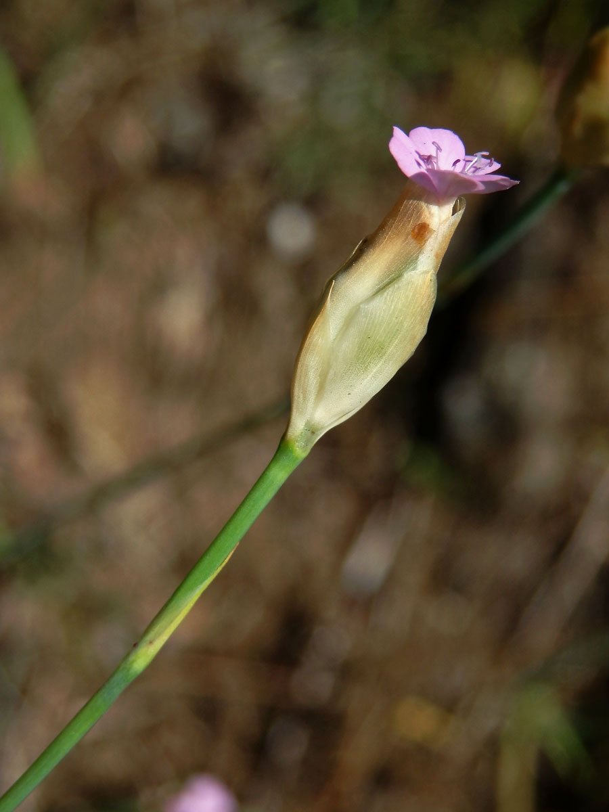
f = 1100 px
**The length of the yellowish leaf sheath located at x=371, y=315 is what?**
1.6 cm

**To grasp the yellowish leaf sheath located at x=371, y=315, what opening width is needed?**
0.6 cm

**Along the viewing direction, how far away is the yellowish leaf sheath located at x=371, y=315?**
6.1 cm

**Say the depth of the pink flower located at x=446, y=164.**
6.1 cm

